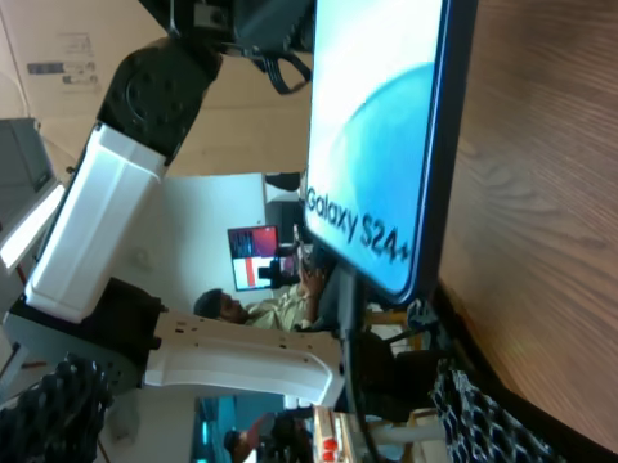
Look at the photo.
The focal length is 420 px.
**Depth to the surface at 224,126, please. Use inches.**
37.9 inches.

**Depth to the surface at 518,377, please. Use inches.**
15.7 inches.

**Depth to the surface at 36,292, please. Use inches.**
12.6 inches.

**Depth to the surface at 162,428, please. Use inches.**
139.7 inches.

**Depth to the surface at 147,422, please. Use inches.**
138.1 inches.

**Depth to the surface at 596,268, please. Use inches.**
11.7 inches.

